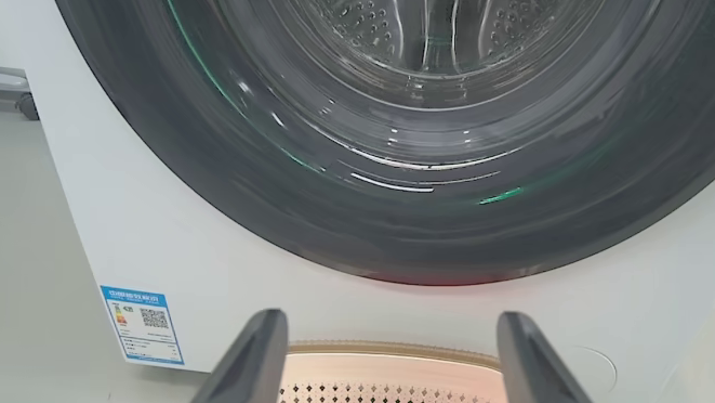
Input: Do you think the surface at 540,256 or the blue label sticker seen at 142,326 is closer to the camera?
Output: surface at 540,256
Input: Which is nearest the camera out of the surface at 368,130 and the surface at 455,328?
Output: surface at 368,130
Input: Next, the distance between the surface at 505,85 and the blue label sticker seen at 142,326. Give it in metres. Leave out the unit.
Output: 0.379
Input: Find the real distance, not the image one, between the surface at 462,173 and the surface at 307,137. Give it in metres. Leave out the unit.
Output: 0.103
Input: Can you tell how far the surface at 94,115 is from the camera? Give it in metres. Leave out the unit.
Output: 0.374
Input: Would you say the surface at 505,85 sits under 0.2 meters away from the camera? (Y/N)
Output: N
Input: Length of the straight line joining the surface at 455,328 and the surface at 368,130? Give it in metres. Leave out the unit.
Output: 0.193
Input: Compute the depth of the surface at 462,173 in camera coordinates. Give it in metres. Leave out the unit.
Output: 0.347
